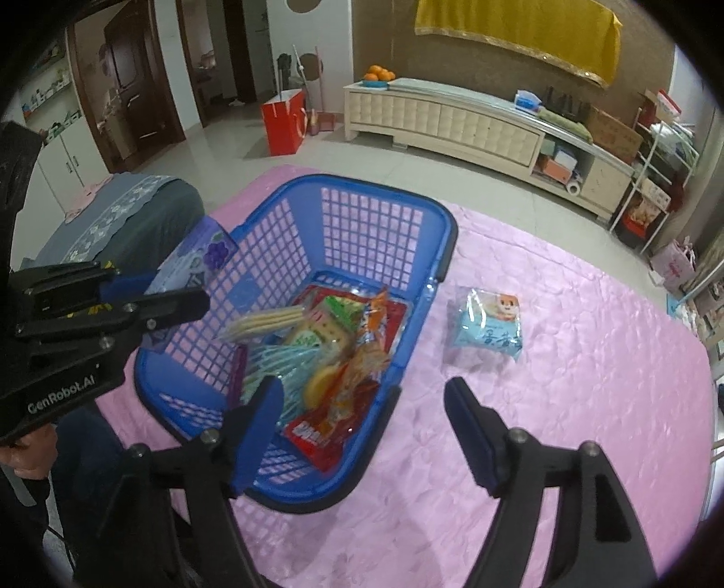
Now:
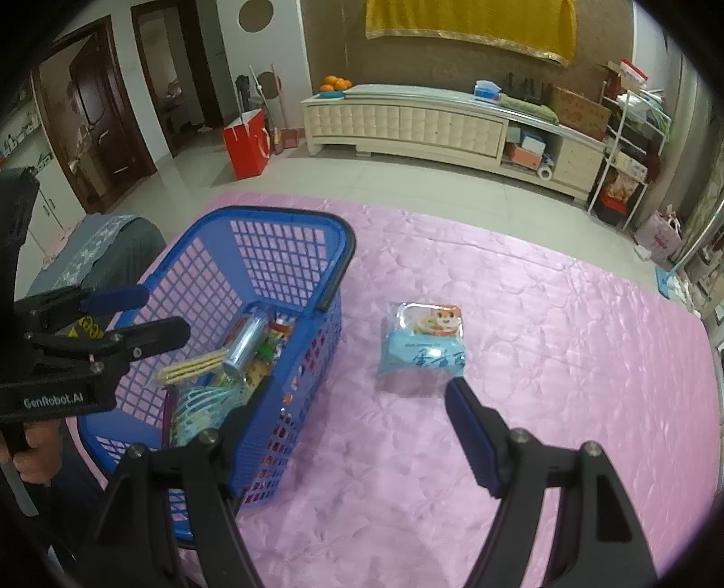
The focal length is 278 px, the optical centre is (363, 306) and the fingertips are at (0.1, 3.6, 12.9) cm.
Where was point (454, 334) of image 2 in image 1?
[513, 320]
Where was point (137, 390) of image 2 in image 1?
[203, 344]
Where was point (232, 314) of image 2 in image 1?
[301, 280]
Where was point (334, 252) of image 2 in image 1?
[441, 234]
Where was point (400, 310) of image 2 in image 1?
[469, 294]
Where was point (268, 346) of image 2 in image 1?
[344, 313]
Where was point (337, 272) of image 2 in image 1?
[448, 250]
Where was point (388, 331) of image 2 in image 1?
[456, 311]
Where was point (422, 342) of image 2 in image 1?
[489, 323]
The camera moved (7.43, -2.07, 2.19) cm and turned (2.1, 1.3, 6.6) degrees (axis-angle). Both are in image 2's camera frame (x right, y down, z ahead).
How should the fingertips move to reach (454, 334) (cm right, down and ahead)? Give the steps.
Same point in image 1: (513, 320)
Lens distortion: too large to triangulate
Depth by eye: about 25.8 cm
Right of the camera: about 8.8 cm
Down from the camera: about 2.7 cm
From the fingertips = (right, down, depth) - fingertips = (8.8, 2.7, 25.8) - (0.1, 3.6, 12.9) = (8.7, -0.9, 12.9) cm
Is that point where the fingertips would close? no
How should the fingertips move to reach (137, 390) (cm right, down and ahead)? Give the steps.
Same point in image 1: (203, 344)
Lens distortion: too large to triangulate
Depth by eye: about 19.3 cm
Right of the camera: about -21.8 cm
Down from the camera: about 8.0 cm
From the fingertips = (right, down, depth) - fingertips = (-21.8, 8.0, 19.3) - (0.1, 3.6, 12.9) = (-21.9, 4.4, 6.4) cm
Is that point where the fingertips would close? no
